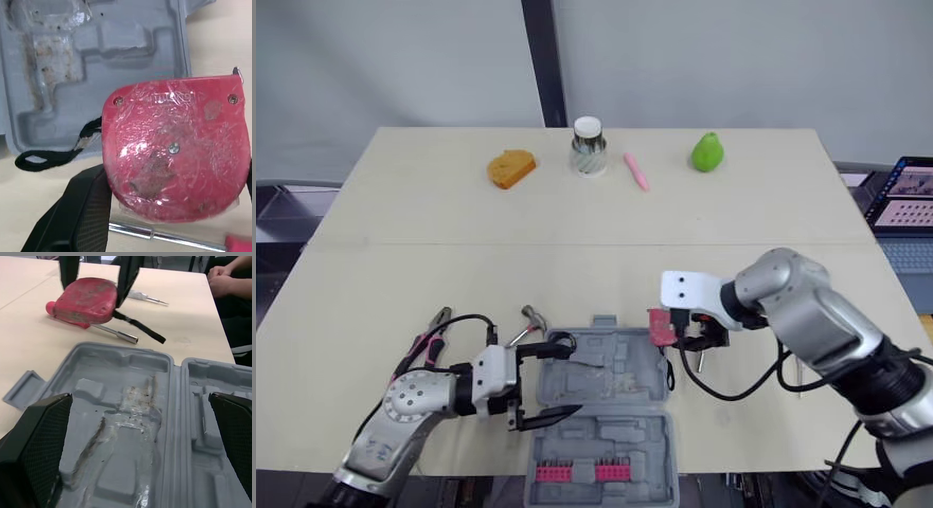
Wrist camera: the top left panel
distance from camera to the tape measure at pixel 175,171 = 0.088 m
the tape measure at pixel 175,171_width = 0.056 m
